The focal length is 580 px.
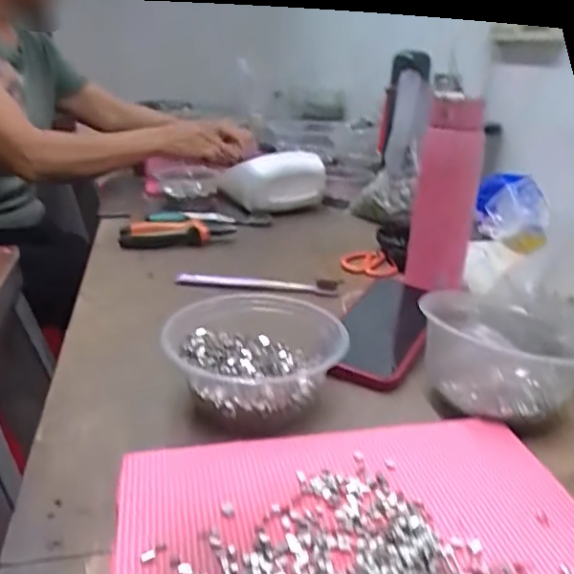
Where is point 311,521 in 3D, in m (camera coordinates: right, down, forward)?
(0.014, 0.131, 0.323)

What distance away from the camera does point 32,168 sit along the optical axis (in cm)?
94.1

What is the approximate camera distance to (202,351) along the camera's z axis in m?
0.435

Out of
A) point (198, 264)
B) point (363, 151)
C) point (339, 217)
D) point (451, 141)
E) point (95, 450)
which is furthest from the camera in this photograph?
point (363, 151)

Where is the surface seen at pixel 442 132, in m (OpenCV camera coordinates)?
(0.155, -0.154, 0.574)

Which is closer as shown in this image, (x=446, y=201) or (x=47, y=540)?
(x=47, y=540)

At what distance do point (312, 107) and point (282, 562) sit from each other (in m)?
1.741

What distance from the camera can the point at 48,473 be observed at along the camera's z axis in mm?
376

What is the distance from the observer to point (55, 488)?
0.361 m

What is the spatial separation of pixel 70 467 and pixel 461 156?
0.453 metres

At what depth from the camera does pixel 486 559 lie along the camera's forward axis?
30.5 centimetres

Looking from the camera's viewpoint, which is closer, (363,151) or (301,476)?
(301,476)

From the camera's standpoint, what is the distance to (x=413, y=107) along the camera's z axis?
853 mm

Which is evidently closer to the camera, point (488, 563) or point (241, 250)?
point (488, 563)

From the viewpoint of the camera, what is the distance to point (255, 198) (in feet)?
3.012

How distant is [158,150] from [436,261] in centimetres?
65.3

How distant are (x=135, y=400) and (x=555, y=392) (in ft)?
1.026

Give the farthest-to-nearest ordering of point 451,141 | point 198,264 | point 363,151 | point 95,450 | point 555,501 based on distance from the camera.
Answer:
point 363,151
point 198,264
point 451,141
point 95,450
point 555,501

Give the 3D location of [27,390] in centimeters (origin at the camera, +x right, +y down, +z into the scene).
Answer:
(-45.5, 18.2, 101.2)

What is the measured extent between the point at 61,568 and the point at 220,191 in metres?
0.698

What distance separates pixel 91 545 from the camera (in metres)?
0.321

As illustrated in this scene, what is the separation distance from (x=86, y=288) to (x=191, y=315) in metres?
0.224

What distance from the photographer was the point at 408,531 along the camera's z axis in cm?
31.7
